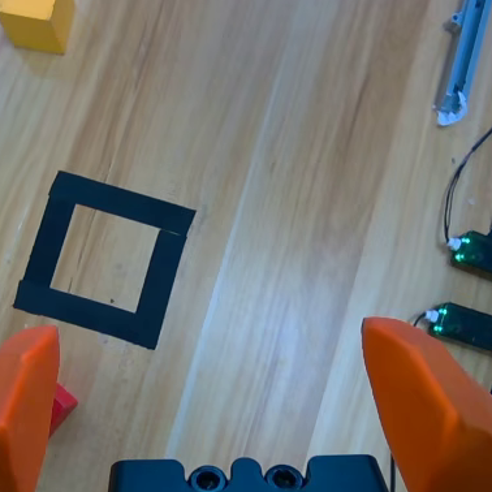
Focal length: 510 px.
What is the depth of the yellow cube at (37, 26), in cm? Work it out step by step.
Real size: about 4.9 cm
Edge pixels: (1, 26), (72, 26)
Size in the image = 72 - 1 = 71 px
Depth = focal length * real size / size in the image = 510 * 4.9 / 71 = 35.2 cm
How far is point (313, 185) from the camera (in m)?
0.36
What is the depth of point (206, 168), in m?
0.36
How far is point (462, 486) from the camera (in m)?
0.10
